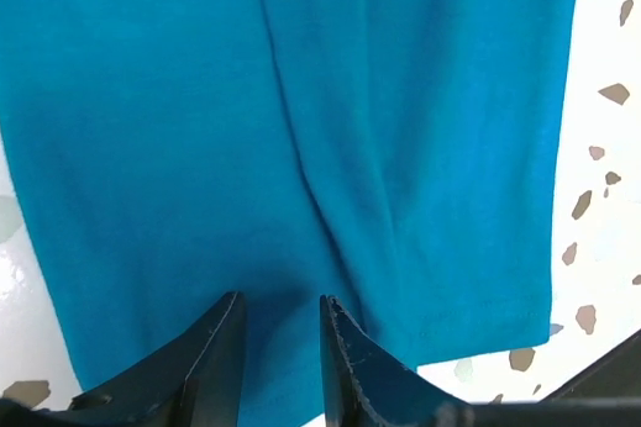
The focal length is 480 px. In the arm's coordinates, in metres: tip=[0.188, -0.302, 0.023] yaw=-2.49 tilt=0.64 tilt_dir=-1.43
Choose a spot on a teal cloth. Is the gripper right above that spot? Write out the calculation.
Teal cloth: pixel (288, 114)
Where the gripper would land: (271, 289)
Offset right in the image: about 0.005 m
Offset up in the image: about 0.056 m
Image right, in the arm's axes = (cos(yaw), sin(yaw)) = (cos(-2.49), sin(-2.49)) = (-0.795, -0.606)
Image up, in the arm's axes = (-sin(yaw), cos(yaw)) = (0.606, -0.795)
Move = offset right * image right + offset up * image up = 0.005 * (-0.795, -0.606) + 0.056 * (0.606, -0.795) = (0.030, -0.048) m
Target = tip + move = (0.188, -0.302) + (0.030, -0.048) = (0.218, -0.350) m
Length of the move = sqrt(0.030^2 + (-0.048)^2) = 0.057 m
Lined up (within 0.02 m)? 0.057 >= 0.02, so no
